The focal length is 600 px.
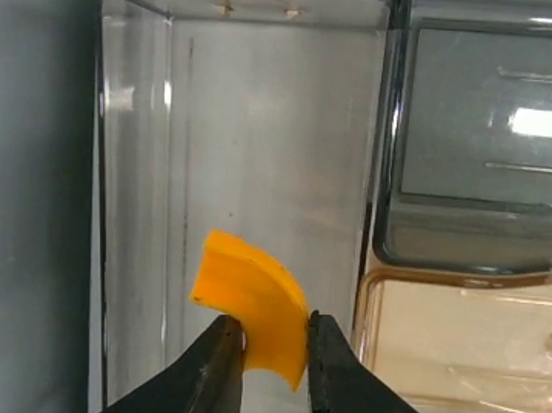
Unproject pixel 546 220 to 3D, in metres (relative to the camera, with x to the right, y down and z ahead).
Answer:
(0.098, 0.005, 0.214)

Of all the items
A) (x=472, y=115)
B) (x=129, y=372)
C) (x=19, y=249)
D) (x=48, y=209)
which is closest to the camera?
(x=472, y=115)

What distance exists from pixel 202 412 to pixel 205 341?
0.038 metres

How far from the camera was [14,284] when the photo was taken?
32.6cm

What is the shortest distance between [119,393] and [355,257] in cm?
11.8

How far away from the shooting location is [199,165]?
0.232 meters

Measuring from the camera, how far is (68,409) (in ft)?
1.309

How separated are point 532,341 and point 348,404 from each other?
164 mm

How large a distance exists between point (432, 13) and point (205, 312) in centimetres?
14.0

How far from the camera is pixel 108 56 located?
227mm

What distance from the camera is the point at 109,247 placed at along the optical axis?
0.242 metres

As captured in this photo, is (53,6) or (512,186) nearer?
(512,186)

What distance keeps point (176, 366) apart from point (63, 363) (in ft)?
1.030

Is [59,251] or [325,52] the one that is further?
[59,251]

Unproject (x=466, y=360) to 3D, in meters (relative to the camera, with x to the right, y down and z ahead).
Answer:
(0.074, 0.060, 0.228)

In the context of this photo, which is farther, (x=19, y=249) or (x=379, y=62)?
(x=19, y=249)

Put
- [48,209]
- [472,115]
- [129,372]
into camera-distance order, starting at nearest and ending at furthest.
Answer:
[472,115] → [129,372] → [48,209]

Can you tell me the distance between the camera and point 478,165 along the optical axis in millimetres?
217

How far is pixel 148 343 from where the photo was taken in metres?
0.248

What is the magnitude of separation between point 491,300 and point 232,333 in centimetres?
13.2

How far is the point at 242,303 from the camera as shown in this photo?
0.461 feet

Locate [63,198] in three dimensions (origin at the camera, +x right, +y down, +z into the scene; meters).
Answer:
(-0.126, -0.004, 0.364)

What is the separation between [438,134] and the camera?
217mm
